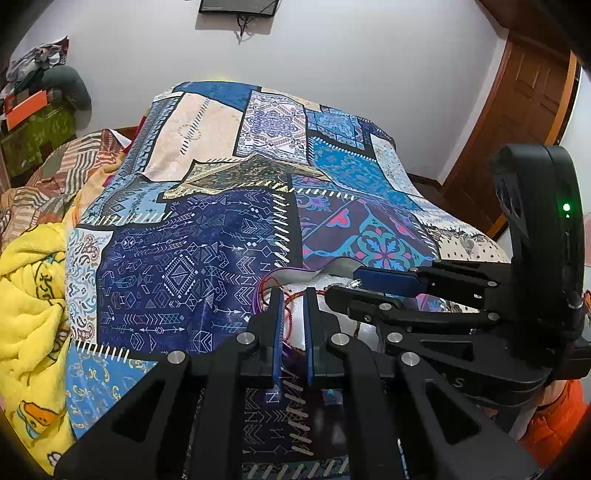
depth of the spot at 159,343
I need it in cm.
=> roughly 14.0 centimetres
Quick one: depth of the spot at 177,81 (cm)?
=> roughly 93.0 centimetres
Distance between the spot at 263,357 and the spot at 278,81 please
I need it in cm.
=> roughly 140.9 centimetres
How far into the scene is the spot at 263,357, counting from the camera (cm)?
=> roughly 7.0 centimetres
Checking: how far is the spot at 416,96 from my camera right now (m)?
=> roughly 1.271 metres
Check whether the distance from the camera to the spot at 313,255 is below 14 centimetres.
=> no
